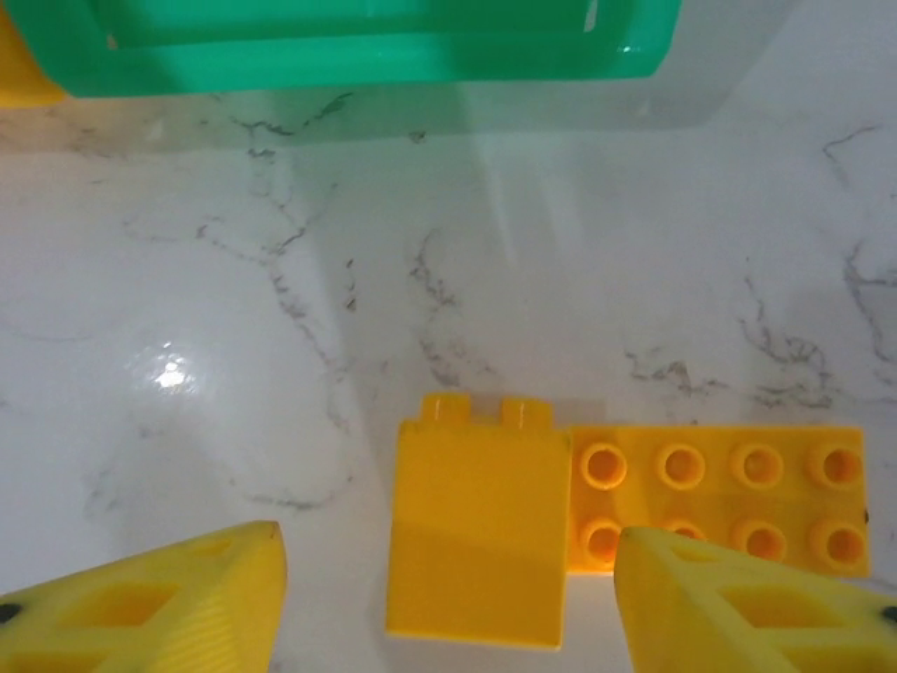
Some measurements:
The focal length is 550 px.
Do you know how wide the yellow brick is, in mm?

~31 mm.

What's the distance between the flat eight-stud plate near (715, 498) and the yellow brick near (477, 540), in mm?

~54 mm.

